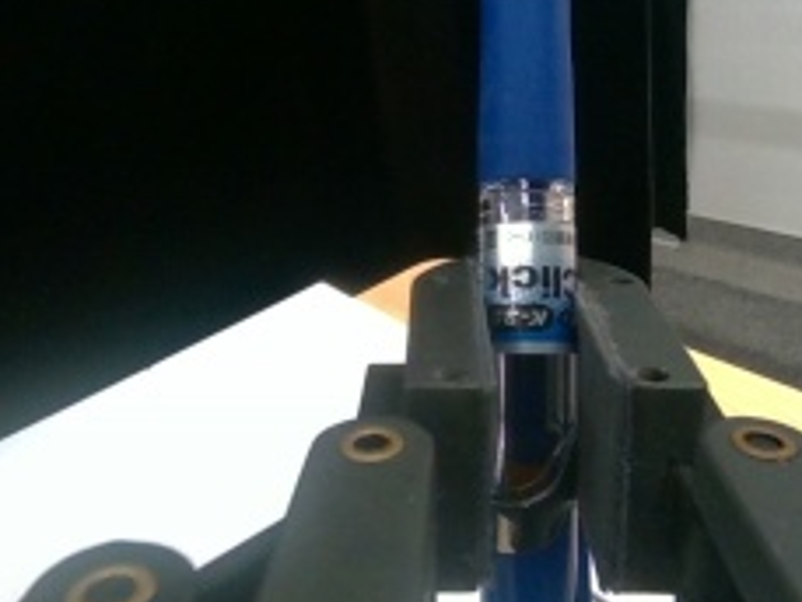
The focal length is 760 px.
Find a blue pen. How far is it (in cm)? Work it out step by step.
Location: (534, 593)
Opposite edges: (483, 286), (571, 284)
Apparent size = sqrt((571 - 483)^2 + (286 - 284)^2) = 88 px
True size: about 1.0 cm
Distance = focal length * true size / apparent size = 760 * 1.0 / 88 = 8.6 cm
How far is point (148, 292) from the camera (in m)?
1.11
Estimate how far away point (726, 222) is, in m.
1.78
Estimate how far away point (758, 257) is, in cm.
174.0
